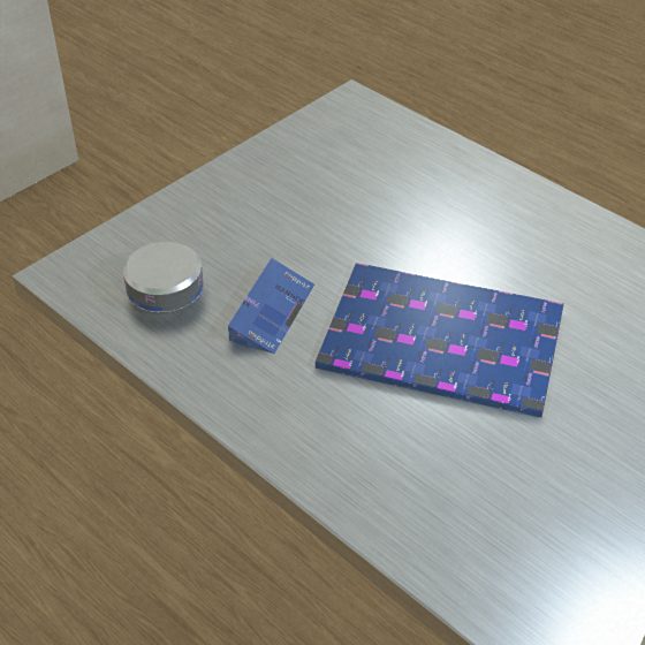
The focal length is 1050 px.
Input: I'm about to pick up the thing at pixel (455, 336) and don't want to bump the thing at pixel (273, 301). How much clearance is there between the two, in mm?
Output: About 37mm
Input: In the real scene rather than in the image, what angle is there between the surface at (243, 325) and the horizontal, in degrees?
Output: About 23 deg
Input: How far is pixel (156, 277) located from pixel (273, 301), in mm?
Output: About 129mm
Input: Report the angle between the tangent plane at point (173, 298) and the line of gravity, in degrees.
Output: About 1 deg
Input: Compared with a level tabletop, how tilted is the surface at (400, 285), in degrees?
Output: About 0 deg
